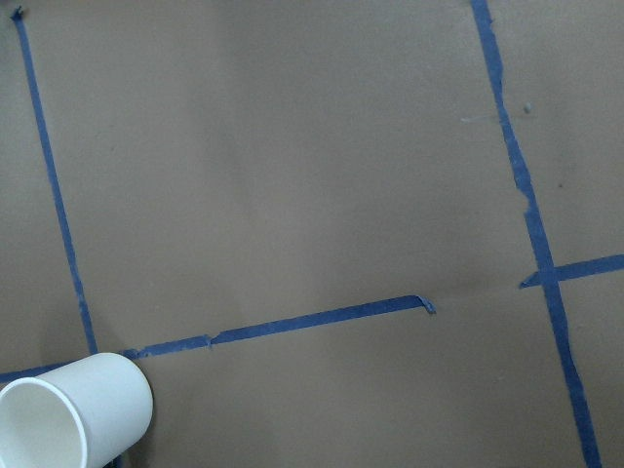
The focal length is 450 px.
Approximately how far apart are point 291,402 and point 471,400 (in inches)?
5.43

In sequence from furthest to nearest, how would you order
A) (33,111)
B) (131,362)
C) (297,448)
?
1. (33,111)
2. (131,362)
3. (297,448)

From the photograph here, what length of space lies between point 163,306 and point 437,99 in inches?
11.10

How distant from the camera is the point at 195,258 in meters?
0.385

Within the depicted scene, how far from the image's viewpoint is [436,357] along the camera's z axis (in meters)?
0.327

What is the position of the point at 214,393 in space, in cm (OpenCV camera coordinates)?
(-8.4, 13.7, 38.4)

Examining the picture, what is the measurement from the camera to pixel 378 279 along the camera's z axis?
0.337 m

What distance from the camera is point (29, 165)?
1.436ft

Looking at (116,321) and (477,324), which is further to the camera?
(116,321)

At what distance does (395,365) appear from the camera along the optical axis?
13.21 inches

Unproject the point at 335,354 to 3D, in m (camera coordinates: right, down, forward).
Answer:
(0.018, 0.094, 0.349)

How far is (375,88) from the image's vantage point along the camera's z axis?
0.333 metres

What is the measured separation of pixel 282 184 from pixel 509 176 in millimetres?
166

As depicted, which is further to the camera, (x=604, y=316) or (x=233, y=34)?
(x=233, y=34)

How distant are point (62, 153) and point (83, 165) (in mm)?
27

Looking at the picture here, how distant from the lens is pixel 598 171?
0.292 meters

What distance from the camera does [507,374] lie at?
0.312 meters

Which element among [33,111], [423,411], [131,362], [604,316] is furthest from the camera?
[33,111]

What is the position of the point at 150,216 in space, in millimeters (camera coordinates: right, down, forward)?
(-143, -14, 397)

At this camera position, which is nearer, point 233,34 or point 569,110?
point 569,110

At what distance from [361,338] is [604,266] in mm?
171

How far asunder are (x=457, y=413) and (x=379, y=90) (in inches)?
9.51

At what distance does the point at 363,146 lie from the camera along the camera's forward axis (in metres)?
0.337
